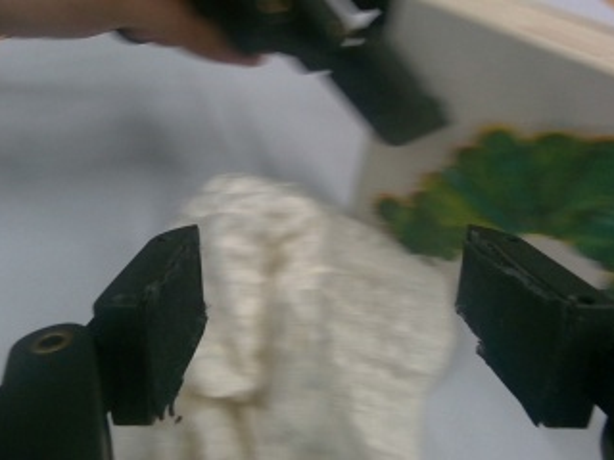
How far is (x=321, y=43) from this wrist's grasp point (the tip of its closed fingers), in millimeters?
61

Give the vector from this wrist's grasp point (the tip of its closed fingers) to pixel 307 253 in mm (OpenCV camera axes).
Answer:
(-5, 5, 92)

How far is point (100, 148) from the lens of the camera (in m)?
0.248

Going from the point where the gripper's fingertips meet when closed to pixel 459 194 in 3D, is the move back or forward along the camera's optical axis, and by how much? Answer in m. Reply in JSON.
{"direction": "forward", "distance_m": 0.056}

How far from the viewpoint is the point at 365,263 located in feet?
0.679

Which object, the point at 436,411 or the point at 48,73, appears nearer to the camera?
the point at 436,411

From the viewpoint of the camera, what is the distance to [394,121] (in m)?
0.141

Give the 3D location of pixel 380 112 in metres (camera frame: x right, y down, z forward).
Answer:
(0.025, -0.039, 0.140)

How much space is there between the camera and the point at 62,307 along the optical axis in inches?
7.65

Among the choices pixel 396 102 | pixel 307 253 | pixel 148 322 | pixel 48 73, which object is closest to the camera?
pixel 148 322

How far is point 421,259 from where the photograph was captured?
208 mm

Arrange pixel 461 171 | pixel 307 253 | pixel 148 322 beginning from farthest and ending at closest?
pixel 307 253, pixel 461 171, pixel 148 322

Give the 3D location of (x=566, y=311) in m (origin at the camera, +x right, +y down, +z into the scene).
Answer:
(0.042, 0.013, 0.068)

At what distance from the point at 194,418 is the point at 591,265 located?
0.164m

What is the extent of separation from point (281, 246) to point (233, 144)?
0.084 metres

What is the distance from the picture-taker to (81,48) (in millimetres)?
297

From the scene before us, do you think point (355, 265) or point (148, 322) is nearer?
point (148, 322)

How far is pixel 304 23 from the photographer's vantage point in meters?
0.116

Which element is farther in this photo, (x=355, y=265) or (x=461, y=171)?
(x=355, y=265)

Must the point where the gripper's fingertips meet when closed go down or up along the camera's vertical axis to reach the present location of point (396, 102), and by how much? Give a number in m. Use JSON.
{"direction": "up", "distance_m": 0.048}

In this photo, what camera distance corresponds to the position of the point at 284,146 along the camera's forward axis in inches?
10.02

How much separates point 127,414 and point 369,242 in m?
0.160

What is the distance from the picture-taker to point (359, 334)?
0.634 feet

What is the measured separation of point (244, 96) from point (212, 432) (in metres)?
0.203

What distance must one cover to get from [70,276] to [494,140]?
19.9 centimetres

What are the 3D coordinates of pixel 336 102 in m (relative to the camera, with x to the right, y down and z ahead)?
(0.020, -0.085, 0.277)

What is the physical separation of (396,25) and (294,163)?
0.117m
